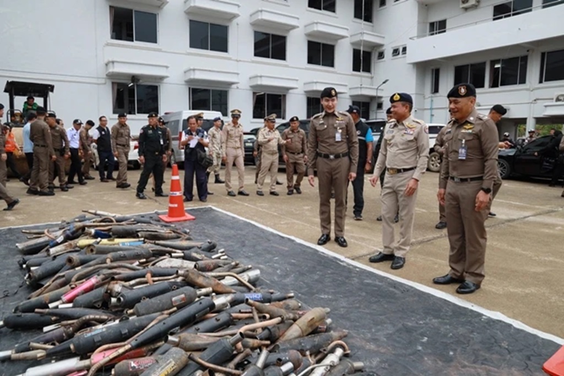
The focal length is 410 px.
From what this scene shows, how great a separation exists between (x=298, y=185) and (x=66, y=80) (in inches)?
458

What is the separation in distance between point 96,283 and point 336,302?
197cm

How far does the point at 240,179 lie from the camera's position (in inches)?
365

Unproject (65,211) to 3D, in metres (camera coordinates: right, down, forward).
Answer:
(-3.86, 0.41, 7.22)

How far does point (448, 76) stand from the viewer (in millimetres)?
22609

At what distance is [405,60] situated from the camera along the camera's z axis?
2392cm

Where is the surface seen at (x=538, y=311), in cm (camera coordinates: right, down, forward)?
(218, 105, 345)

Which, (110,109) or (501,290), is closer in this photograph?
(501,290)

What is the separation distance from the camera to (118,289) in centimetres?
301

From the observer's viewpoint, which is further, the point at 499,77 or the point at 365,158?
the point at 499,77

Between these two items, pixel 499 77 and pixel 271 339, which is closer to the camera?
pixel 271 339

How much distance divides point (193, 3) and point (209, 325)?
18093 millimetres

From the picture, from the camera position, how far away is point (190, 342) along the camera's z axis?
2.44m

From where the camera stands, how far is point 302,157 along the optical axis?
9.64 metres

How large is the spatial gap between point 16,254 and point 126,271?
6.75 feet

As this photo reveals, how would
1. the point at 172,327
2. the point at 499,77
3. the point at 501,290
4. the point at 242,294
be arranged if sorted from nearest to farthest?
the point at 172,327 → the point at 242,294 → the point at 501,290 → the point at 499,77

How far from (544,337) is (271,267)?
2.46 m

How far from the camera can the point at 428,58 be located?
22.2 m

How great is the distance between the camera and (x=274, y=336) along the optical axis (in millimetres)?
2660

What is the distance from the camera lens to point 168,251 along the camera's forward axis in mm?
4109

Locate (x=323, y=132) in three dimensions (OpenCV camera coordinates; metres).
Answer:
(0.54, -0.72, 5.29)

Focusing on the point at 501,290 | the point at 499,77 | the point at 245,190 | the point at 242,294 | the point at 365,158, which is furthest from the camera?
the point at 499,77

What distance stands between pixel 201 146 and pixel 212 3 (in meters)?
12.8
